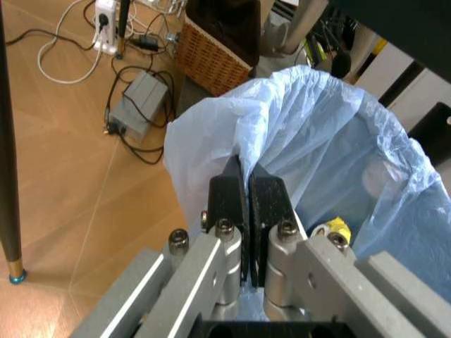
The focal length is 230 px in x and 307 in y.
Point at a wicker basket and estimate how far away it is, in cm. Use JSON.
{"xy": [206, 60], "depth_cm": 90.7}
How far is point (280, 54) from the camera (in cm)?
101.1
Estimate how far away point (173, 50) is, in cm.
115.9
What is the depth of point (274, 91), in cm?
14.3
